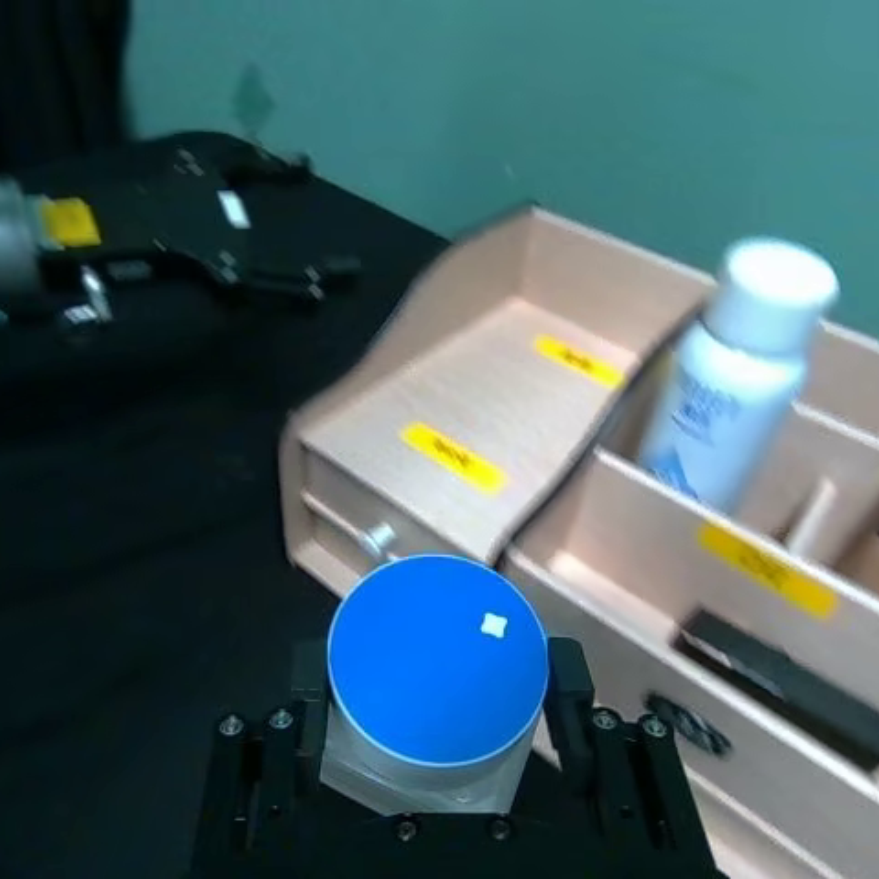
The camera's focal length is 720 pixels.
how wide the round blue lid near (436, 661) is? 4.6 cm.
